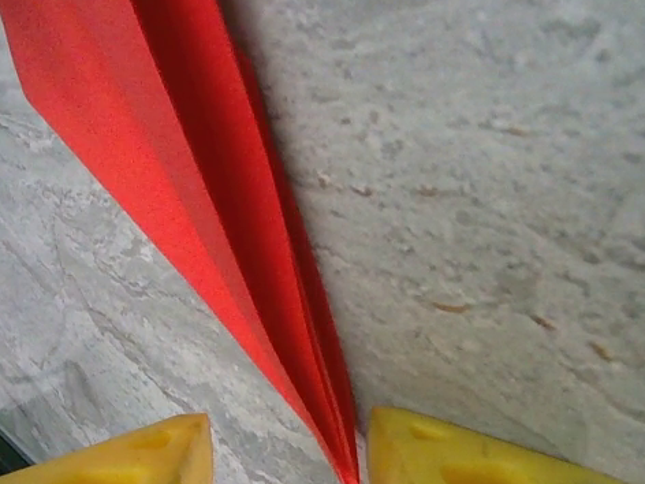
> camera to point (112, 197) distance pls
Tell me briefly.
Estimated at 13.4 cm.
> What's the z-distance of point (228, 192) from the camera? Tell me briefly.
Maybe 9.1 cm.
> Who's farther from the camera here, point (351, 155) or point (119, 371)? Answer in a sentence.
I'd go with point (119, 371).
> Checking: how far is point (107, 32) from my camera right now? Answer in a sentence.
Its depth is about 10.0 cm.
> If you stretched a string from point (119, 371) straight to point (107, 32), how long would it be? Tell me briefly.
Close to 11.0 cm.
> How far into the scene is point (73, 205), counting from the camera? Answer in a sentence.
It's about 15.2 cm away.
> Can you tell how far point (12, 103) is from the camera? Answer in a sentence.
I'd estimate 15.8 cm.
